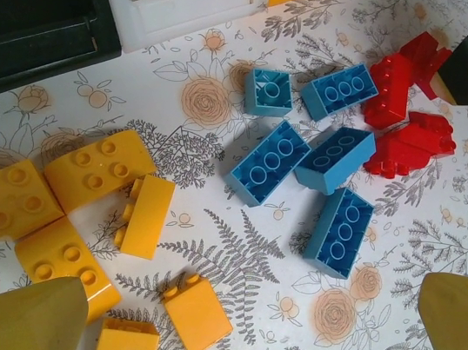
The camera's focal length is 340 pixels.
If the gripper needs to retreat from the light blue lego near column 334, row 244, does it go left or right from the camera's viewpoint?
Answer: Left.
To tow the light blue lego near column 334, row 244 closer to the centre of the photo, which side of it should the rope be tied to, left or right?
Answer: Left.
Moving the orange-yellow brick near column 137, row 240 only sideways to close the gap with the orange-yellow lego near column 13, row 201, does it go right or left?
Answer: Left.
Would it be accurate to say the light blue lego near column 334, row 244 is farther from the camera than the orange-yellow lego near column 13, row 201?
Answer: Yes.
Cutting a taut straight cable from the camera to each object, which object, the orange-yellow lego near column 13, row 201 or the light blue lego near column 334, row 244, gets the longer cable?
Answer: The light blue lego.
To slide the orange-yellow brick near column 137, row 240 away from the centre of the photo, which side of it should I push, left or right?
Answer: Right.
